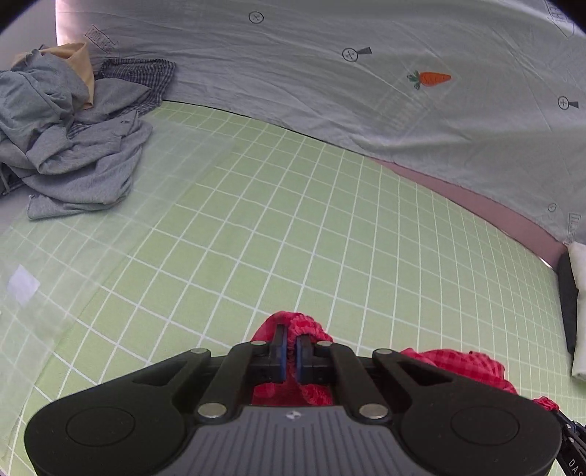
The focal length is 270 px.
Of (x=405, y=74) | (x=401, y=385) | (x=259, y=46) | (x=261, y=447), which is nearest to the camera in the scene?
(x=261, y=447)

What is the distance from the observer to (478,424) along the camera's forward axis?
46mm

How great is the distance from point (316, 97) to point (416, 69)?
189mm

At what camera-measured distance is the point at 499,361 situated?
0.30 metres

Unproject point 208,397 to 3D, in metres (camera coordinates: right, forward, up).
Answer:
(-0.022, 0.064, -0.034)

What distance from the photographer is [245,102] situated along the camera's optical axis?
0.46 meters

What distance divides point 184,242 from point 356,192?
0.27 meters

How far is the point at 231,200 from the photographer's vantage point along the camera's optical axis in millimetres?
343

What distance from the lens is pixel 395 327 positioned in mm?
296

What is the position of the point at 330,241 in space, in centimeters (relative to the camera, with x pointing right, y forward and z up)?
(4.7, 34.2, 3.3)

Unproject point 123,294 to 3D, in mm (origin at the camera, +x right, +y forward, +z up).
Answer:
(-175, 245, -27)

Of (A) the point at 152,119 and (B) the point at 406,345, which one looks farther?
(A) the point at 152,119

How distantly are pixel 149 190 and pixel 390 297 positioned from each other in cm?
34.2

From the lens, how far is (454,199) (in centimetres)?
47.5

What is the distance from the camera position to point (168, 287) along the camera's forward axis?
0.860 feet

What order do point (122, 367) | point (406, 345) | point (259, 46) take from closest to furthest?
point (122, 367) → point (406, 345) → point (259, 46)

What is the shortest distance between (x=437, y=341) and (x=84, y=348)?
39.6 cm

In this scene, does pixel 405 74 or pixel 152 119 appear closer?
pixel 405 74

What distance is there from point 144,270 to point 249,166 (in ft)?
0.72

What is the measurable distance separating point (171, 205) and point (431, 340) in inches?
14.36

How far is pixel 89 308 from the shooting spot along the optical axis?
22.7cm

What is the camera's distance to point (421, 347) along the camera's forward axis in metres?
0.29

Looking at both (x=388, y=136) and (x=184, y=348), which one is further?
(x=388, y=136)
